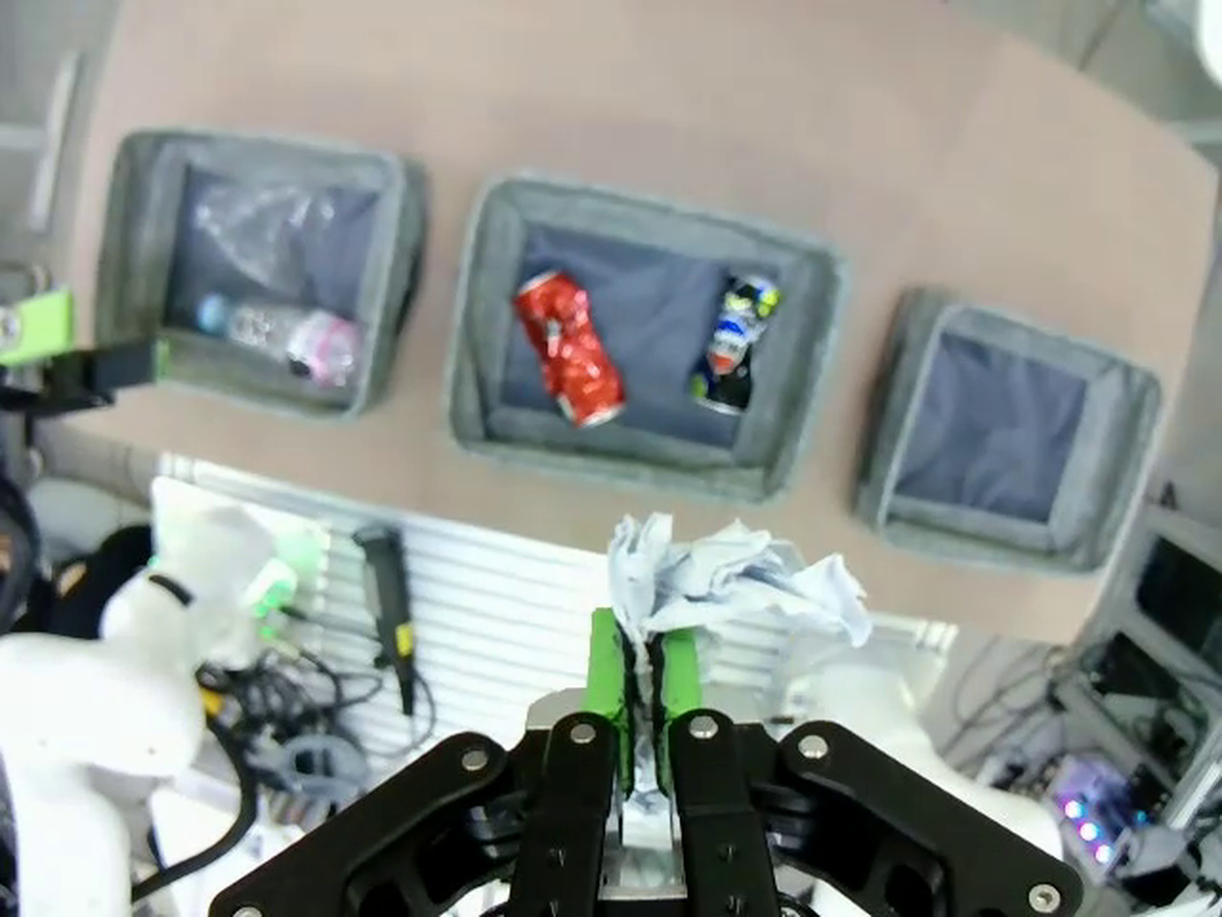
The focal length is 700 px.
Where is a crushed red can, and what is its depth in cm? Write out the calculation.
Position in the image: (583, 381)
Opposite edges: (540, 274), (599, 423)
Size in pixels = √((599 - 540)² + (423 - 274)²) = 160 px
Actual size ≈ 12.7 cm
Distance from the camera = focal length · actual size / size in pixels = 700 · 12.7 / 160 = 55.6 cm
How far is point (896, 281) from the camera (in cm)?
57.4
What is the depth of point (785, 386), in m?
0.590
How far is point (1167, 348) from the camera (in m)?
0.588
